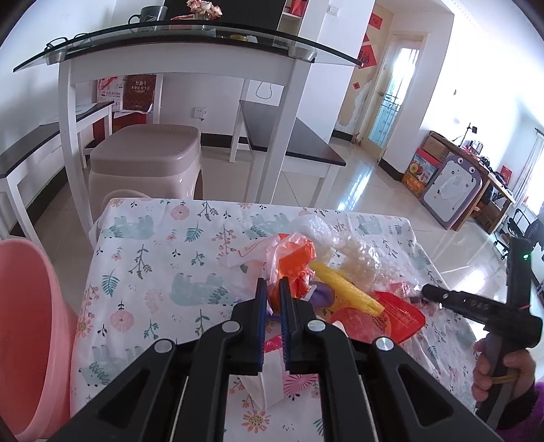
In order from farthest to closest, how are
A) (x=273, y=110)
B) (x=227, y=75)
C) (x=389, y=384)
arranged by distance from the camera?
(x=273, y=110) > (x=227, y=75) > (x=389, y=384)

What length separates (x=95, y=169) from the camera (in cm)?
38.1

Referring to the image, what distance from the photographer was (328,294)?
0.649 ft

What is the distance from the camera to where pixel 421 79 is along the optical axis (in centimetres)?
161.5

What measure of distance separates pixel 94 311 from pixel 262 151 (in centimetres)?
56.7

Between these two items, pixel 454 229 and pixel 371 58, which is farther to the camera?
pixel 371 58

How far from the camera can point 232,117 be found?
1578 millimetres

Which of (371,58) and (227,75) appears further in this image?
(371,58)

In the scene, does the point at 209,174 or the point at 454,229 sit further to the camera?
the point at 454,229

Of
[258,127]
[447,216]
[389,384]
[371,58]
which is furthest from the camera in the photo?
[371,58]

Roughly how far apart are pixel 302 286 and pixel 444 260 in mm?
1798

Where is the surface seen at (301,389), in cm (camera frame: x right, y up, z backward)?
(2.5, -14.1, -14.3)

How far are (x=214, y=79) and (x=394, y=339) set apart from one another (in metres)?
1.736

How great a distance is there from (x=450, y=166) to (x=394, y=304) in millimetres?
2279

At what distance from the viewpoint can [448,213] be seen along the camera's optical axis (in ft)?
5.400

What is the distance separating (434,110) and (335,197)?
1697 millimetres

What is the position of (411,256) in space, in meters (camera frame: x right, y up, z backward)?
(0.242, -0.060, -0.323)

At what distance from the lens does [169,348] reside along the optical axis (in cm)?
6.0

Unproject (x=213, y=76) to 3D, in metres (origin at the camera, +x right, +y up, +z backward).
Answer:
(-0.427, 1.067, -1.317)

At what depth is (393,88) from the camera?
7.787 feet

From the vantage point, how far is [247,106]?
110.0 centimetres

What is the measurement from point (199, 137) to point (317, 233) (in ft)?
1.541

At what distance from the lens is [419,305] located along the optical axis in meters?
0.230
